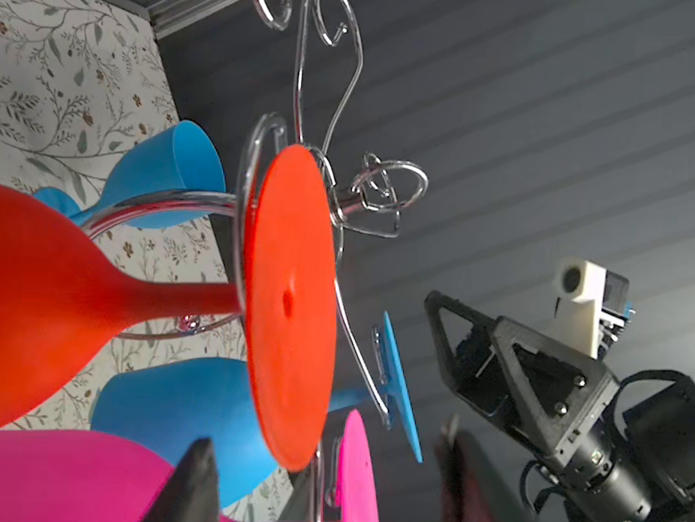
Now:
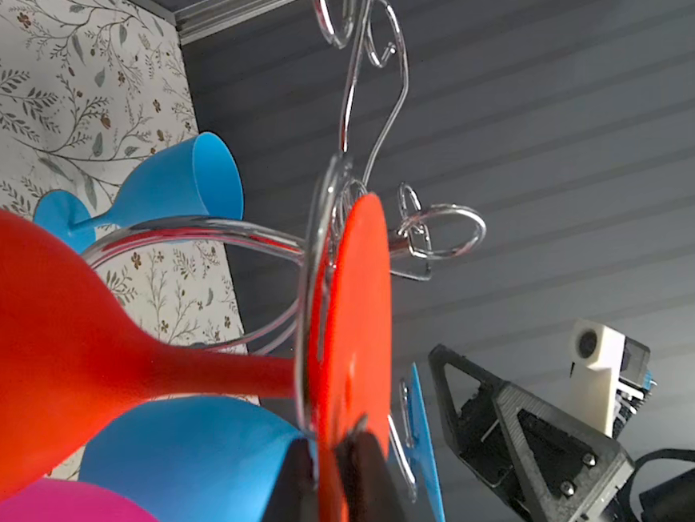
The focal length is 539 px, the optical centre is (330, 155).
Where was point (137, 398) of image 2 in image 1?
[124, 325]
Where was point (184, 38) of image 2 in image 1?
[159, 33]
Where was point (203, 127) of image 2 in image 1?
[183, 117]
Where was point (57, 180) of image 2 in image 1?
[45, 178]
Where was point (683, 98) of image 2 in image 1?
[641, 54]
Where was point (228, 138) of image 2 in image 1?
[207, 125]
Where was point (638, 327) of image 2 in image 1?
[621, 268]
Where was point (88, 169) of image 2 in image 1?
[74, 165]
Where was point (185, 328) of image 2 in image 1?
hidden
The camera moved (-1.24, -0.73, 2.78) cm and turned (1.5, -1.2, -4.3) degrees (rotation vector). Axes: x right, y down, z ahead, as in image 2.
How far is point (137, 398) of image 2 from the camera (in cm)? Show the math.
In image 1: (124, 325)
Lens distortion: small, but non-square pixels can throw off triangulation
Depth ≈ 11.7 cm
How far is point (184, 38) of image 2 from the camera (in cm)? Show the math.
In image 1: (159, 33)
Lens distortion: small, but non-square pixels can throw off triangulation
Depth ≈ 91.1 cm
